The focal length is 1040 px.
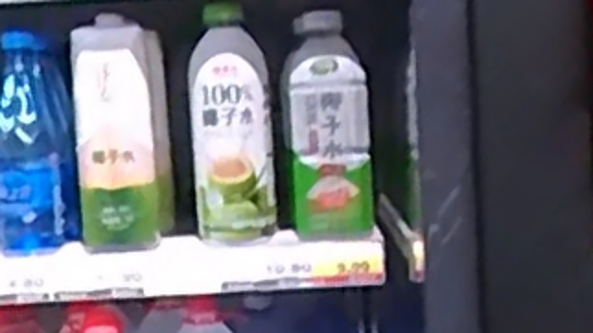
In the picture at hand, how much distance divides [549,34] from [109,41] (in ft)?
1.538

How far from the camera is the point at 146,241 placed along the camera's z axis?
1.110m

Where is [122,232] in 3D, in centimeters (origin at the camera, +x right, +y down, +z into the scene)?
(-18.5, 7.0, 110.3)

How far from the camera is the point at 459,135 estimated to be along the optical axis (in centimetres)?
80.0

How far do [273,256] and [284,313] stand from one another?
0.246 meters

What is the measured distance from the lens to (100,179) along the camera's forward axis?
106.8 cm

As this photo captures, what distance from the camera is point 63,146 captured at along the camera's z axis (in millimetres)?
1112

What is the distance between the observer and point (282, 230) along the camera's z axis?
3.673 feet

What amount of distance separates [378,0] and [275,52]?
0.133m

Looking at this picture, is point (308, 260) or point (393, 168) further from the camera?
point (393, 168)

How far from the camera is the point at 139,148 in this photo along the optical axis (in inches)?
42.57

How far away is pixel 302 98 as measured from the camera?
1.097 meters

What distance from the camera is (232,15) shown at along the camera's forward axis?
1133 mm

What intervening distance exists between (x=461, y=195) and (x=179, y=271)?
368 millimetres

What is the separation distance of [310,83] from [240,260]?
0.653ft

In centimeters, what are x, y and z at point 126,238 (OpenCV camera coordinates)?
(-18.0, 7.6, 109.6)

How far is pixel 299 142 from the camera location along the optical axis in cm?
110.0

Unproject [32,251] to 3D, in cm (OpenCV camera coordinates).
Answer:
(-27.8, 8.9, 109.3)

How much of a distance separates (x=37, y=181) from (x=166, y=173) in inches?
5.63

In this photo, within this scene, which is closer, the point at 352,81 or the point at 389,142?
the point at 352,81
